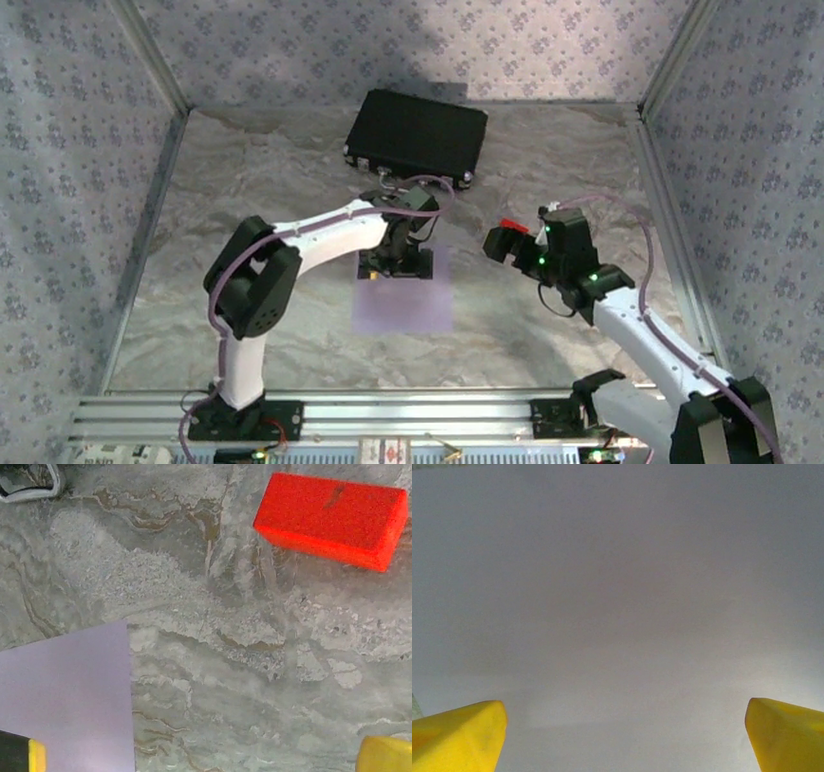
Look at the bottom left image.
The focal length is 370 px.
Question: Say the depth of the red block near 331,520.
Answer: 16.8 cm

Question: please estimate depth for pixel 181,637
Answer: 23.1 cm

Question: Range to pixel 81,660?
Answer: 26.9 cm

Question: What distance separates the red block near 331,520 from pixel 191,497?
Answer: 10.6 cm

